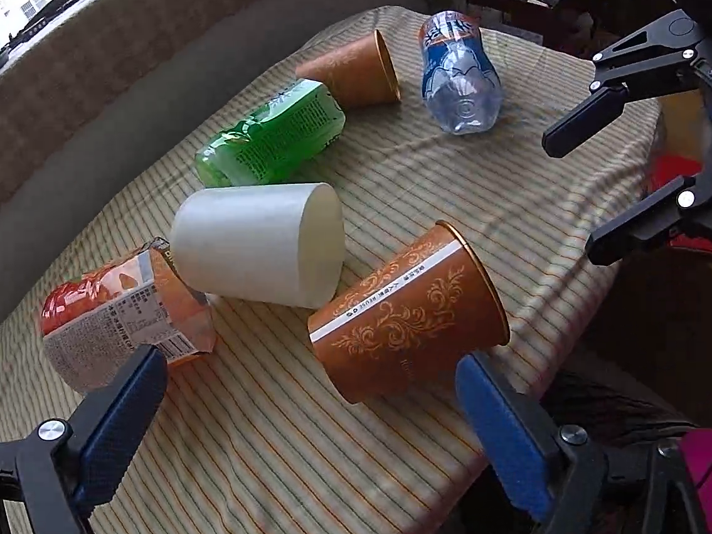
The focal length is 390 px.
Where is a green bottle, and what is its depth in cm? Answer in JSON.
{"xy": [299, 122], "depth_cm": 29.3}
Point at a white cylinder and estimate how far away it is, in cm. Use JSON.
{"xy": [268, 244], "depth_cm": 20.3}
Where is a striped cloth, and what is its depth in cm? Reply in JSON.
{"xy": [268, 504], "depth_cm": 18.0}
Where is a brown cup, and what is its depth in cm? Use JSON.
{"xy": [404, 326], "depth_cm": 16.5}
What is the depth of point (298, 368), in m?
0.23
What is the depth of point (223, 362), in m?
0.24
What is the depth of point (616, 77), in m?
0.14
